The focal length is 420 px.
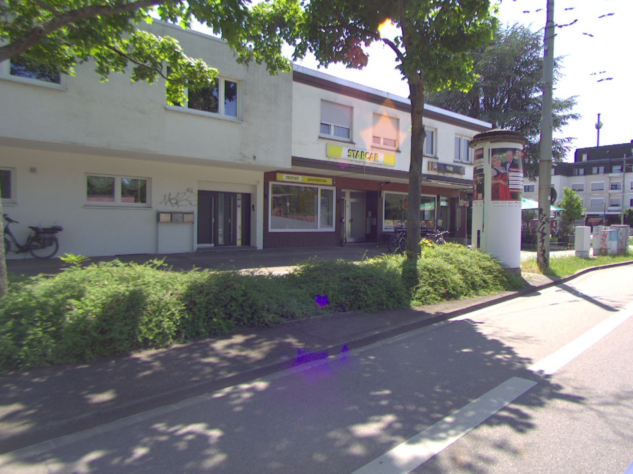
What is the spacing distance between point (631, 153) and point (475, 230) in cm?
7737

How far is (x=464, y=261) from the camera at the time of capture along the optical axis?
30.9ft

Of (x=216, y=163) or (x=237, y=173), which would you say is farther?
(x=237, y=173)

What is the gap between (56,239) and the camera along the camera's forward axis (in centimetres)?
1258

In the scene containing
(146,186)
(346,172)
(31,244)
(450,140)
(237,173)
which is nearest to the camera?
(31,244)

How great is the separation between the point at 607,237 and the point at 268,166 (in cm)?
1663

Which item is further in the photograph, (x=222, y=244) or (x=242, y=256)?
(x=222, y=244)

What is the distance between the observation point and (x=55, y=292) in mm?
4986

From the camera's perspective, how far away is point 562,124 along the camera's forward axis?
3297 cm

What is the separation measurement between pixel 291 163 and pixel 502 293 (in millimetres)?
8735

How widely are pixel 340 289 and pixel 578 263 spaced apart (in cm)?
1206

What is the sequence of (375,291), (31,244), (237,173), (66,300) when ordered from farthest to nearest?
(237,173) → (31,244) → (375,291) → (66,300)

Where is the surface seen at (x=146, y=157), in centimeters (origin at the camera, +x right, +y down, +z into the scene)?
(-530, -241, 1328)

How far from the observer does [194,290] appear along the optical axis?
5.73 meters

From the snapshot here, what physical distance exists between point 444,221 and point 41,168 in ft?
69.0

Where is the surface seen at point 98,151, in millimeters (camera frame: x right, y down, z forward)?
(-6240, -2375, 12180)

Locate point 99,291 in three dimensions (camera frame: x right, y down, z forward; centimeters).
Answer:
(-265, 64, 525)

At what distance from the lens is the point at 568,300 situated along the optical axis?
884cm

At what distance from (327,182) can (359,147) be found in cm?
234

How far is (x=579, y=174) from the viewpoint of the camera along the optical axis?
244ft

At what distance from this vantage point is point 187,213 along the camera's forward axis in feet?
48.7

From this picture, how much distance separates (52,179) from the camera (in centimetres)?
1255

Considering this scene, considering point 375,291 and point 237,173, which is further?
point 237,173
